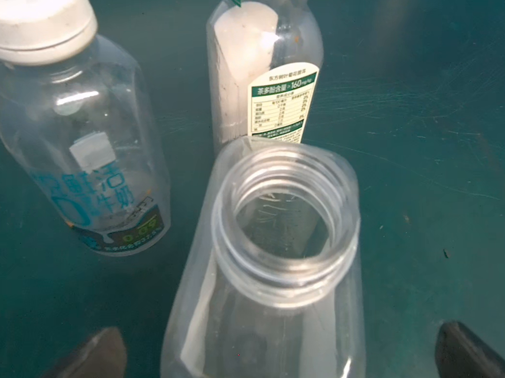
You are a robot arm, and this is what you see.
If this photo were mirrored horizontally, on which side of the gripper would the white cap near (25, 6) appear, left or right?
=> Right.
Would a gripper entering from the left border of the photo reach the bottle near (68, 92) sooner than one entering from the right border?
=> Yes.
